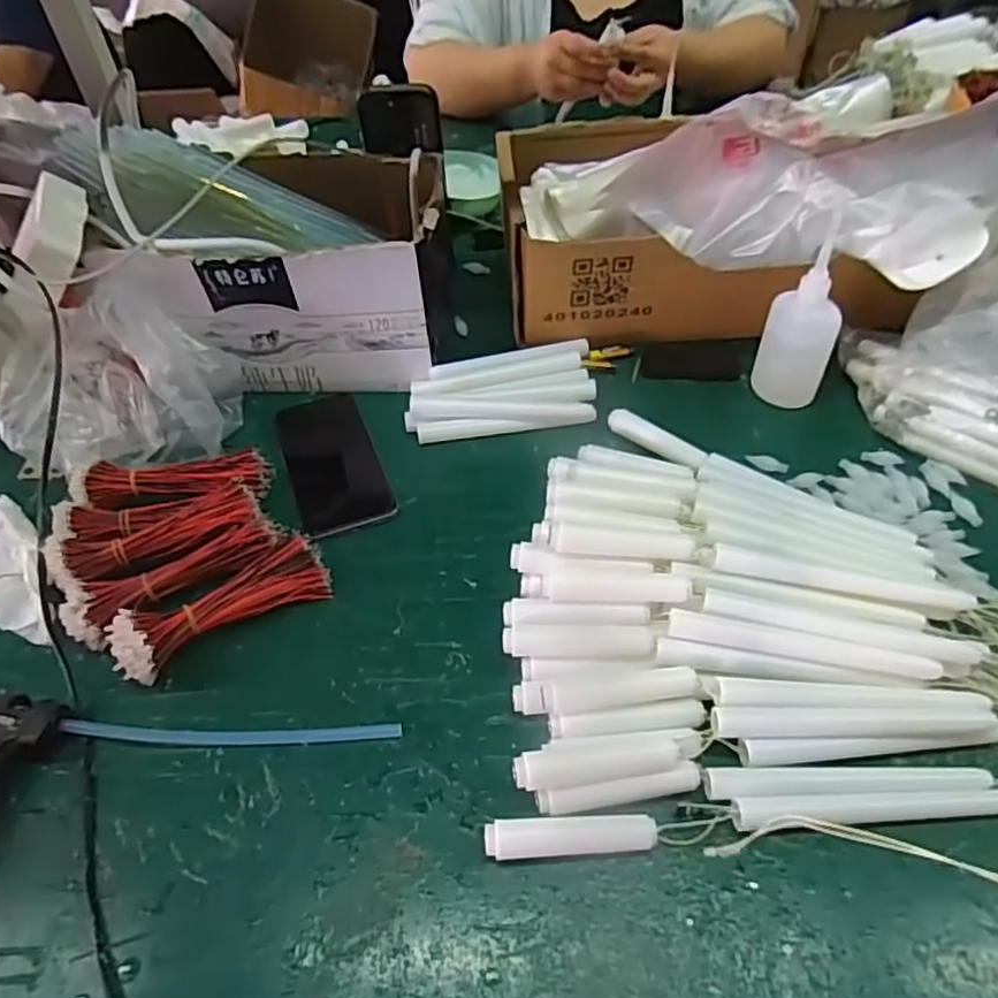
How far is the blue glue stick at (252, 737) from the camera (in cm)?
43.0
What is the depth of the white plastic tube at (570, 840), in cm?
37.3
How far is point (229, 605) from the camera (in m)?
0.455
